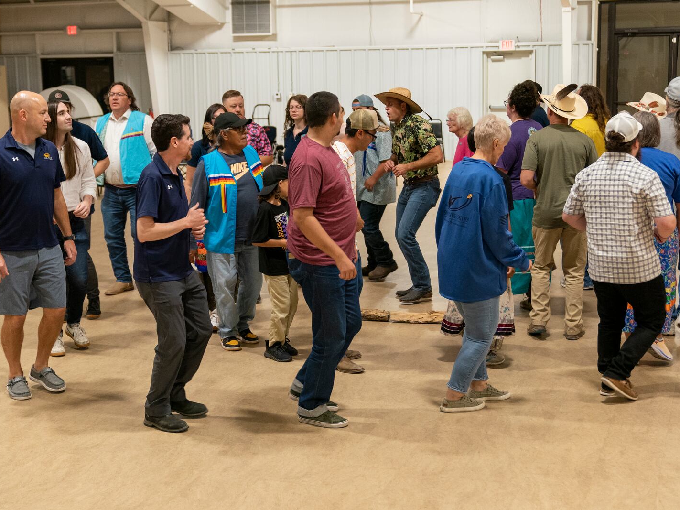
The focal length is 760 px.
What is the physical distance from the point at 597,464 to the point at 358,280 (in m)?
1.33

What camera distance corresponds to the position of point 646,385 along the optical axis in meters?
4.06

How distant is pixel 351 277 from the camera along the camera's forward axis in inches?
129

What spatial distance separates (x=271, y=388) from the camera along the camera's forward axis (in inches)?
164

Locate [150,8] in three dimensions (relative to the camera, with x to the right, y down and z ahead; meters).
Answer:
(-3.69, -4.79, 14.83)

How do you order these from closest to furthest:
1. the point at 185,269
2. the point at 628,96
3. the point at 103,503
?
the point at 103,503
the point at 185,269
the point at 628,96

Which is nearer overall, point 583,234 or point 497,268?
point 497,268

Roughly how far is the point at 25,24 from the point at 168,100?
418 centimetres

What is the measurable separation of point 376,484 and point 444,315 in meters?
1.85

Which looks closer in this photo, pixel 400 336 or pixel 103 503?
pixel 103 503

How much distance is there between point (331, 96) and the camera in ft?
11.2

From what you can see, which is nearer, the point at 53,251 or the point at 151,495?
the point at 151,495

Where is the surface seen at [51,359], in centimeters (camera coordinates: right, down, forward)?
(-178, 64, 471)

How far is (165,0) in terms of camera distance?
1348 centimetres

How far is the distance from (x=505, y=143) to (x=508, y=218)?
37 cm

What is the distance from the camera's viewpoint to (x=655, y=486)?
2960mm

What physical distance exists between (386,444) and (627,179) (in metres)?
1.68

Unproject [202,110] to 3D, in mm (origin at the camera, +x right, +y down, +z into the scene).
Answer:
(-2765, -2901, 15314)

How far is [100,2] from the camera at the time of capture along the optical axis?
52.6 ft

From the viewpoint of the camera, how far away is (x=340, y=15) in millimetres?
14525

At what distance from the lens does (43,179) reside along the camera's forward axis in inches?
154

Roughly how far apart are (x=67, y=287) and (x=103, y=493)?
82.3 inches

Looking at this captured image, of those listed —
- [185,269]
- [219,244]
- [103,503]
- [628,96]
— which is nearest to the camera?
[103,503]
